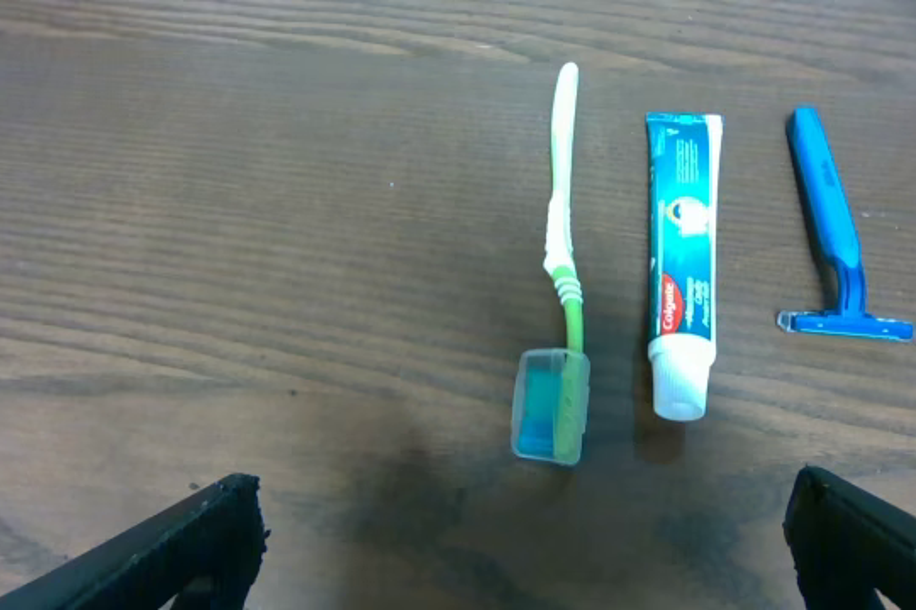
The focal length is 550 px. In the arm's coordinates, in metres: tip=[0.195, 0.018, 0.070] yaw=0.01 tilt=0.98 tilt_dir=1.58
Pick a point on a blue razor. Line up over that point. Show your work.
Blue razor: pixel (832, 221)
Going straight down, the gripper lands at: (509, 552)
Offset right in the picture ≈ 0.121 m
Offset up in the picture ≈ 0.113 m
Picture right, in the arm's axes = (cos(yaw), sin(yaw)) = (cos(0.01), sin(0.01)) = (1.000, 0.010)
Picture up, in the arm's axes = (-sin(yaw), cos(yaw)) = (-0.010, 1.000)
Move = offset right * picture right + offset up * picture up = 0.121 * (1.000, 0.010) + 0.113 * (-0.010, 1.000) = (0.120, 0.114) m
New position = tip + move = (0.195, 0.018) + (0.120, 0.114) = (0.315, 0.132) m
Distance to move = sqrt(0.120^2 + 0.114^2) = 0.166 m
Lined up already (within 0.02 m)? 0.166 >= 0.02, so no
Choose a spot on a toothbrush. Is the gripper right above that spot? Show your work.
Toothbrush: pixel (558, 255)
Going straight down, the gripper lands at: (509, 552)
Offset right in the picture ≈ 0.019 m
Offset up in the picture ≈ 0.106 m
Picture right, in the arm's axes = (cos(yaw), sin(yaw)) = (cos(0.01), sin(0.01)) = (1.000, 0.010)
Picture up, in the arm's axes = (-sin(yaw), cos(yaw)) = (-0.010, 1.000)
Move = offset right * picture right + offset up * picture up = 0.019 * (1.000, 0.010) + 0.106 * (-0.010, 1.000) = (0.018, 0.106) m
New position = tip + move = (0.195, 0.018) + (0.018, 0.106) = (0.213, 0.124) m
Distance to move = sqrt(0.018^2 + 0.106^2) = 0.108 m
Lined up (within 0.02 m)? 0.108 >= 0.02, so no
